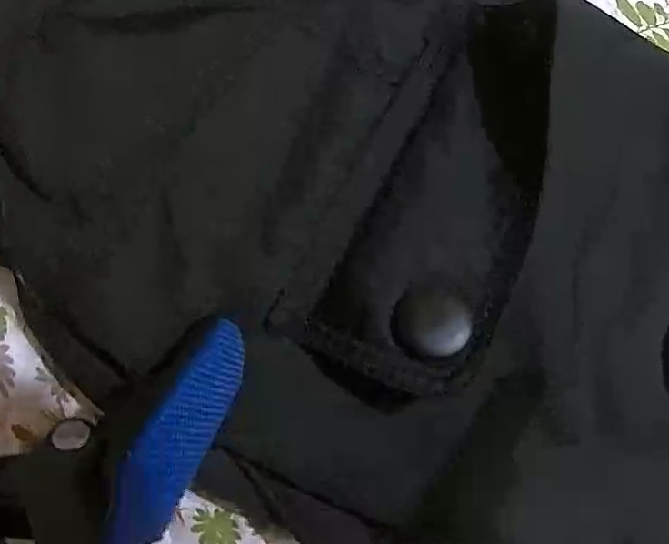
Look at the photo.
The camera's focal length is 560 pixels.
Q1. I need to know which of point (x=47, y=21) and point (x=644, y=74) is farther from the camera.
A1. point (x=644, y=74)

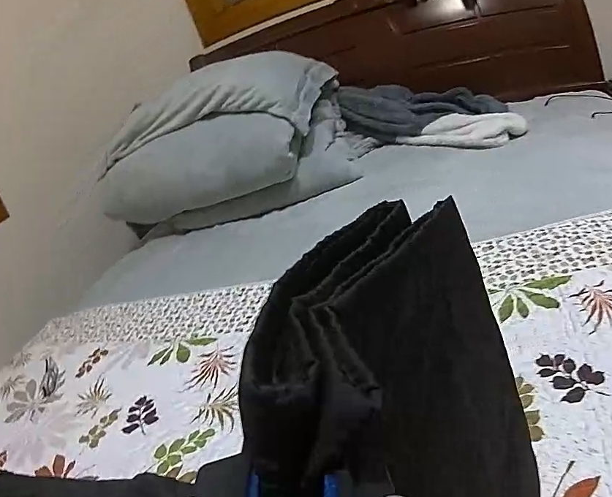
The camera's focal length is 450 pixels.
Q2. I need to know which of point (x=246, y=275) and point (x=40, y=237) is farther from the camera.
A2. point (x=40, y=237)

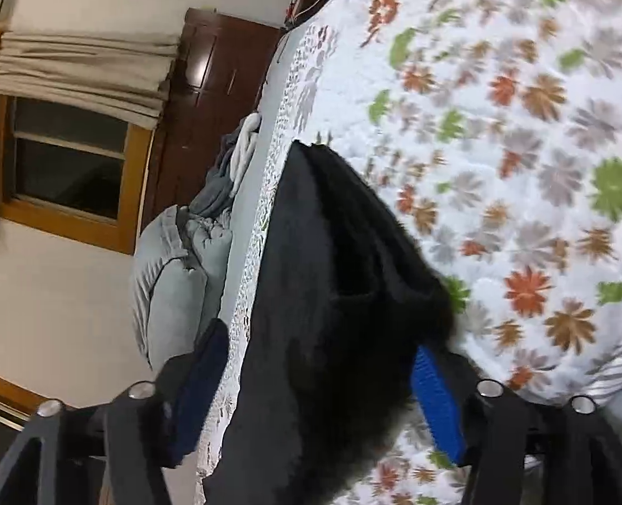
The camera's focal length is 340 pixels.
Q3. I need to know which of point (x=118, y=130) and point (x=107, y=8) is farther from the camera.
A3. point (x=118, y=130)

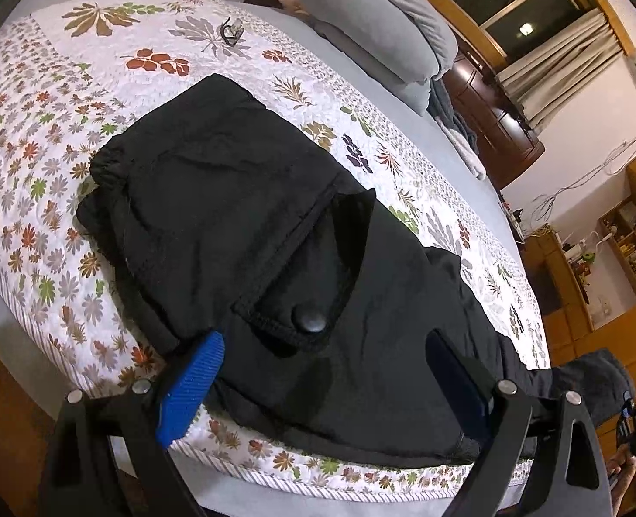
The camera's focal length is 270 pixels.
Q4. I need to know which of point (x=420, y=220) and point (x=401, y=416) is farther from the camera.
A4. point (x=420, y=220)

